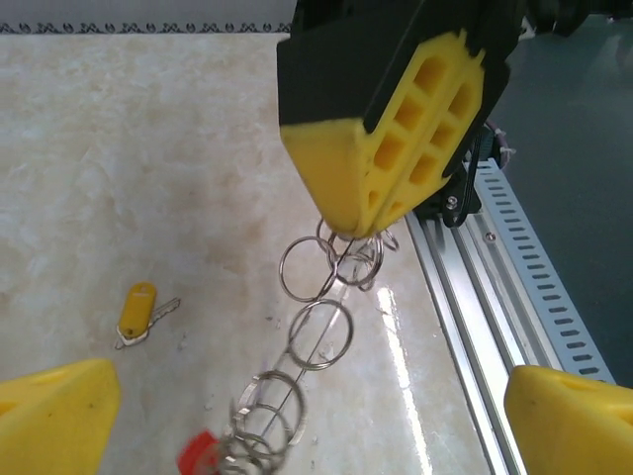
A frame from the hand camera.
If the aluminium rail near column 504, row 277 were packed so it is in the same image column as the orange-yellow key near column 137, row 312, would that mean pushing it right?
no

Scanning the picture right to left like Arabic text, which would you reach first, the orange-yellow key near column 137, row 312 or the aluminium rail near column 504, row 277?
the aluminium rail

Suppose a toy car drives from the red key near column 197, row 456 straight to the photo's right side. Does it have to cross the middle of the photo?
yes

